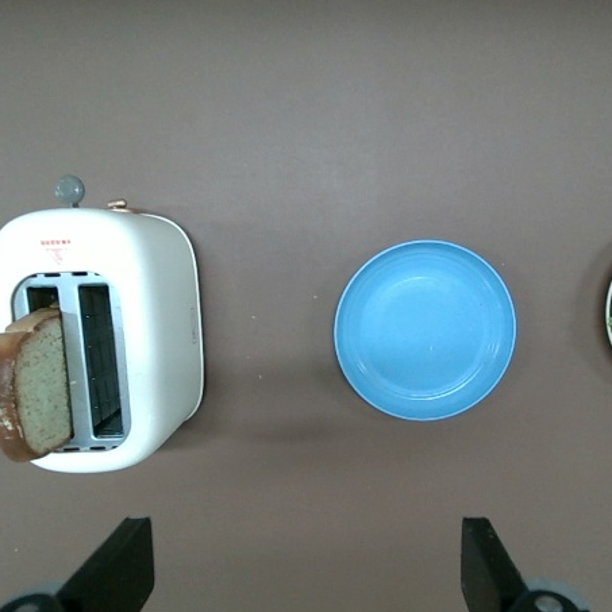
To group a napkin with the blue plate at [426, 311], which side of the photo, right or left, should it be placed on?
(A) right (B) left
A
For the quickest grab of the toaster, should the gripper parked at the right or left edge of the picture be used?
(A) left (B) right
A
